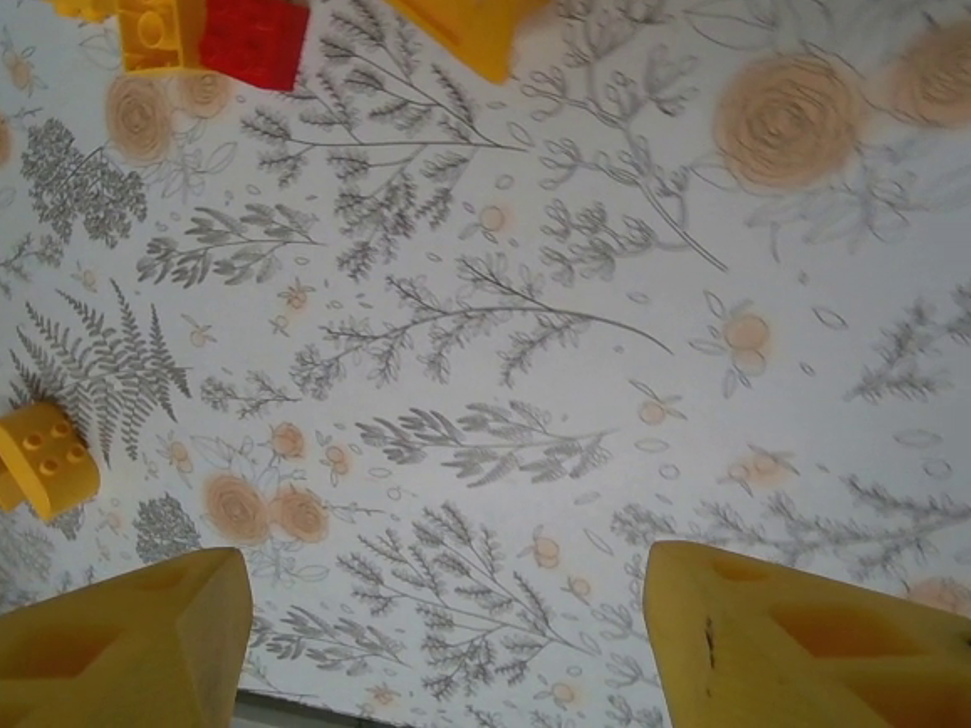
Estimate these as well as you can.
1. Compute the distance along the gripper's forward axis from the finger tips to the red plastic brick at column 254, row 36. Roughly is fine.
0.19 m
